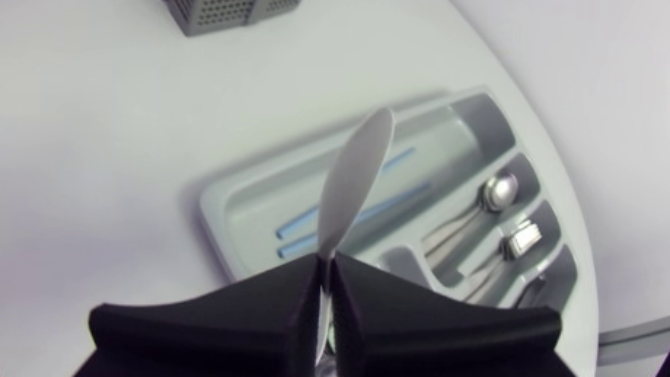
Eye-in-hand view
**Question:** Judging from the image, how far is the spot at (165, 267) from the spot at (577, 242) in cm? Round it. Reply in plain English.
**Answer:** approx 62 cm

**Question:** Out of the spot at (577, 242) and the spot at (219, 32), which is closer in? Reply in plain English.
**Answer:** The spot at (219, 32) is closer to the camera.

**Question:** What's the z-distance of the spot at (449, 21) from the camera in cm? Round it. Reply in plain English.
**Answer:** I'd say 53 cm.

**Question:** What's the distance from my viewpoint to the spot at (53, 115) in cm? Round it. Reply in plain English.
**Answer:** About 18 cm from the camera.

**Question:** From this vantage point, how far off is the spot at (134, 79) in cm? Round it. Reply in plain English.
**Answer:** Approximately 23 cm.

**Question:** Does the spot at (165, 267) appear deeper in the image than the spot at (568, 341)?
**Answer:** No

